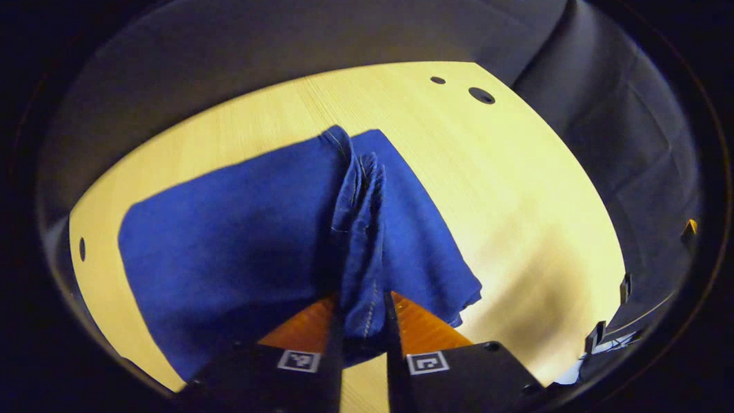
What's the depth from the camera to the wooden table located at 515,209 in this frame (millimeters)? 243 millimeters from the camera.
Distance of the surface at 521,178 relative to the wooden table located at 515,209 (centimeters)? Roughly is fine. About 7 centimeters, straight-line.
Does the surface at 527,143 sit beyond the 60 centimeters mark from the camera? no
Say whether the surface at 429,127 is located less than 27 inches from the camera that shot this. yes
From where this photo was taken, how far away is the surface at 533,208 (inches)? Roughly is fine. It's 10 inches away.
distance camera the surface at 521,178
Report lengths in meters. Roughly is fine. I'd say 0.27 meters.
